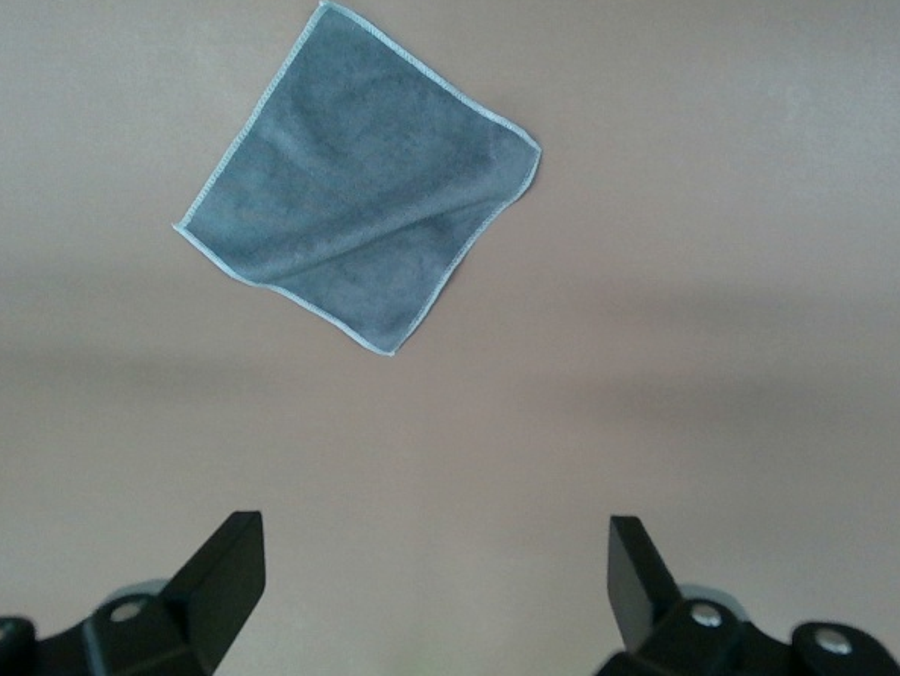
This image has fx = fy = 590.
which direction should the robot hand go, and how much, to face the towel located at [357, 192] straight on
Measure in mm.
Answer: left by 92mm, then up by 124mm
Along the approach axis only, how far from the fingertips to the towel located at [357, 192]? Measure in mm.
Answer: 360mm
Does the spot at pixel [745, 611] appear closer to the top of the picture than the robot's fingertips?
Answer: no
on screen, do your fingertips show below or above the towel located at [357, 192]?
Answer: below
